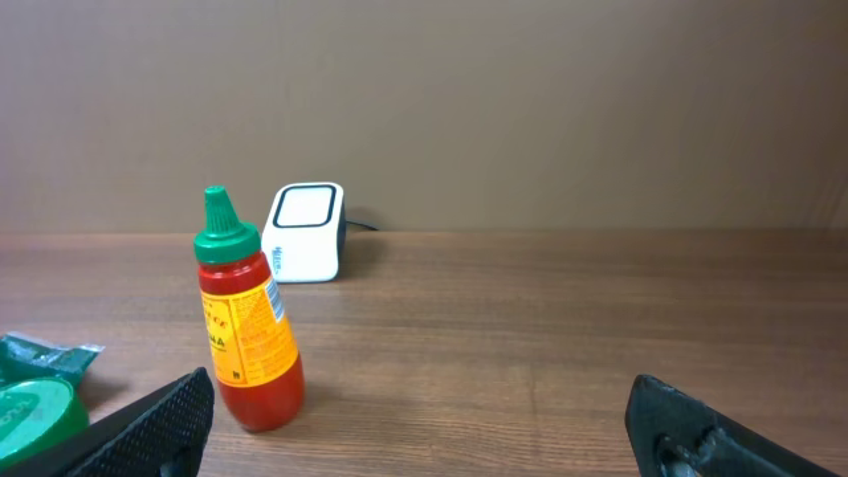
From the camera's perspective, if the gripper moves sideways to knock the white barcode scanner aside, is the gripper side closest to the white barcode scanner its left or right?
Answer:
left
Which of the gripper's sides, left or right, faces away from the white barcode scanner from the wrist camera's view?
Answer:
right
